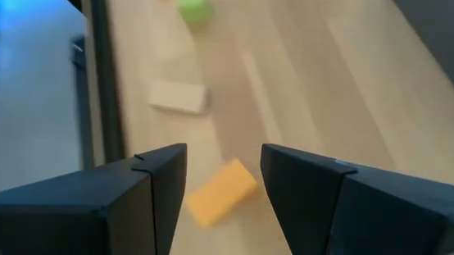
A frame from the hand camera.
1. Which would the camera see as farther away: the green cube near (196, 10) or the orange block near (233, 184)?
the green cube
